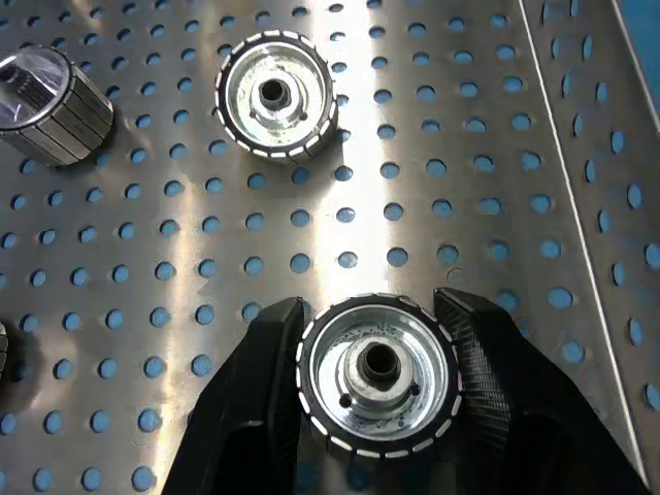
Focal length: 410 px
Between the point at (596, 365) and the metal rollers at (377, 372), the one that comes first in depth is the metal rollers at (377, 372).
The estimated depth of the point at (473, 101) from the camera is 6 inches.
From the lens, the point at (221, 29) is about 7 inches away.
In this image, the depth of the point at (248, 283) is roughly 5 inches.
From the point at (469, 74) to the metal rollers at (377, 372) it is 5 inches.
From the point at (473, 101) to the point at (656, 258) it is 3 inches.
The actual distance between the point at (248, 283) and the point at (596, 365) is close to 4 inches.
Comparing the point at (469, 74) with the point at (359, 306), the nearer to the camera is the point at (359, 306).
